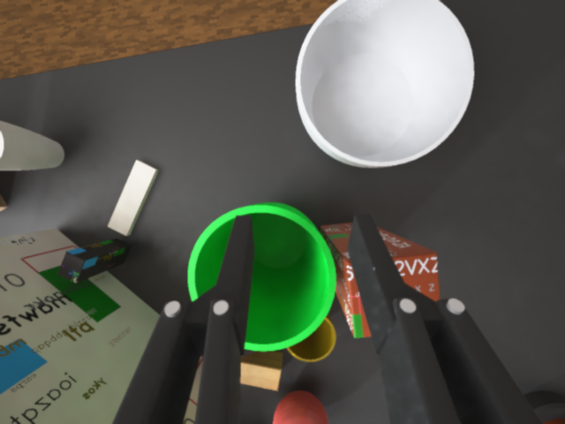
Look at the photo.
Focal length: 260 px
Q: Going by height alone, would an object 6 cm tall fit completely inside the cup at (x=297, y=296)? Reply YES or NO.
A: YES
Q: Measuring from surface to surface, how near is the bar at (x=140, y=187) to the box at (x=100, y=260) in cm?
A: 1
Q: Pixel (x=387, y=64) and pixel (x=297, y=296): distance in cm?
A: 24
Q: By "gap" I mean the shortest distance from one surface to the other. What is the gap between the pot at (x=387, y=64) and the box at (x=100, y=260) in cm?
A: 22
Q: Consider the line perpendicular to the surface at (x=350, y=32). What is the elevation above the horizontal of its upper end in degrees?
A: 14
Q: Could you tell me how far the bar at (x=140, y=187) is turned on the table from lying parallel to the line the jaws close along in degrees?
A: 63
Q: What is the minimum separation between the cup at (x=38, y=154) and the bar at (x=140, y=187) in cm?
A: 8
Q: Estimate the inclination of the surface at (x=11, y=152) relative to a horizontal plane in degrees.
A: 88
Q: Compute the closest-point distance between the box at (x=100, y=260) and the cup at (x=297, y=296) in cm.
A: 12
